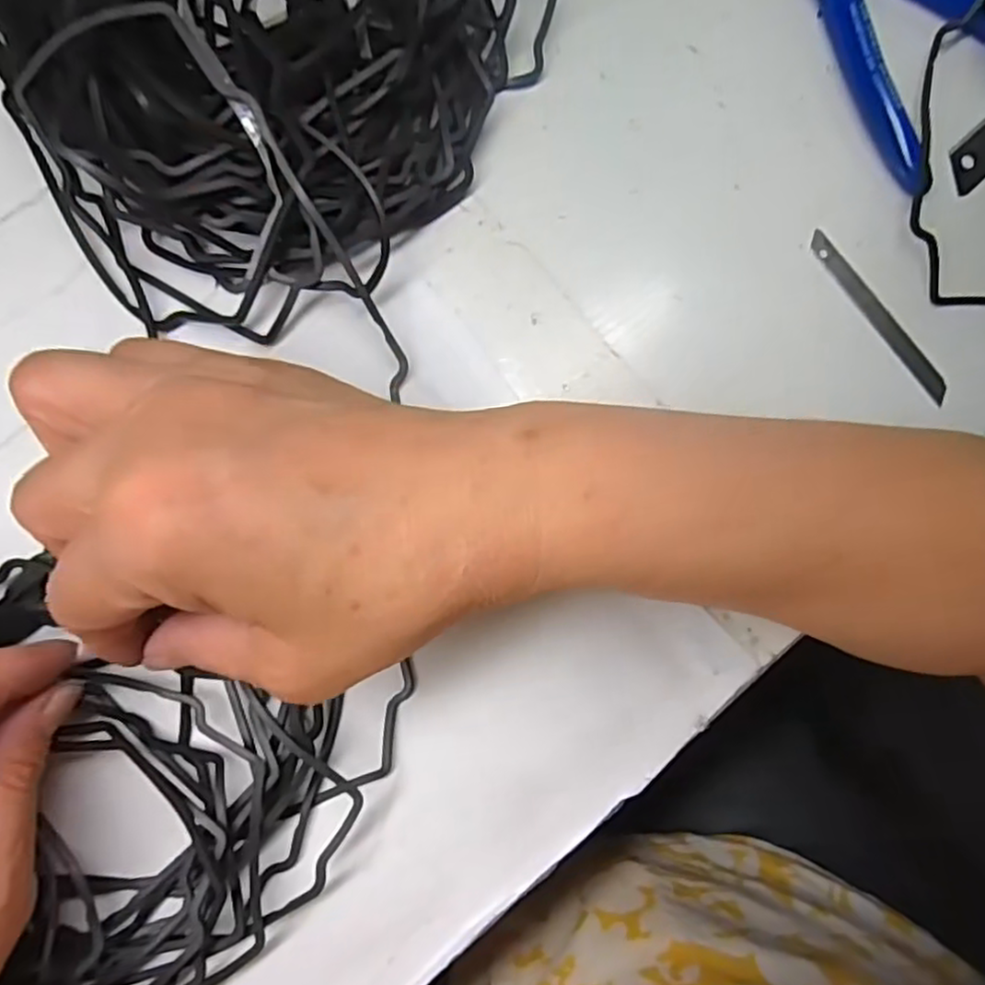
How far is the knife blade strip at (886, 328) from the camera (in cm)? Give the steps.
Edge pixels: (812, 235), (945, 398)
Real size ≈ 7.9 cm
Size in pixels = sqrt((945 - 812)^2 + (398 - 235)^2) = 210 px
Focal length ≈ 680 px
Distance = focal length * real size / size in pixels = 680 * 7.9 / 210 = 25.6 cm
